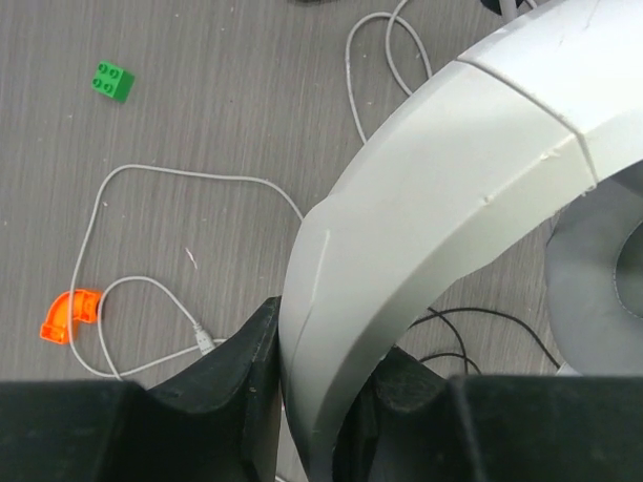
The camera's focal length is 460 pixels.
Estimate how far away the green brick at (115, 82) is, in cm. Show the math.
Real size: about 3.9 cm
Opposite edges: (95, 73), (130, 89)
Size in the image = sqrt((130 - 95)^2 + (89 - 73)^2) = 38 px
Distance from the camera = focal length * real size / size in the image = 460 * 3.9 / 38 = 47.2 cm
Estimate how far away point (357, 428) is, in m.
0.09
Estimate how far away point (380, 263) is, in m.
0.08
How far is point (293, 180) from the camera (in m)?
0.44
